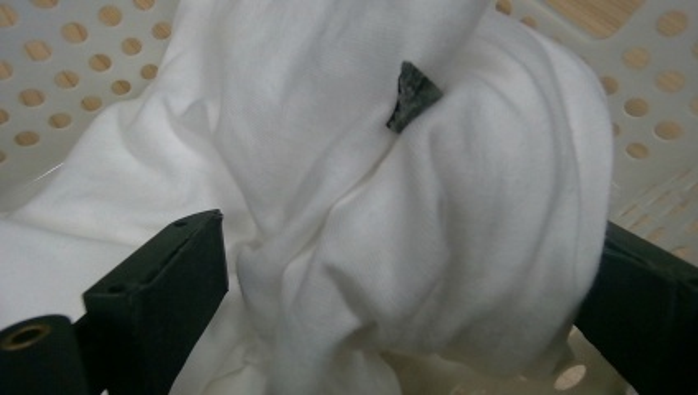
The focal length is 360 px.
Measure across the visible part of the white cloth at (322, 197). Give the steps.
Real size ≈ 14.4 cm
Edge pixels: (35, 197), (606, 197)
Size in pixels = 606 - 35 = 571 px
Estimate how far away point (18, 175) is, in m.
0.17
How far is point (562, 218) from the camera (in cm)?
6.7
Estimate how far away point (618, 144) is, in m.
0.17
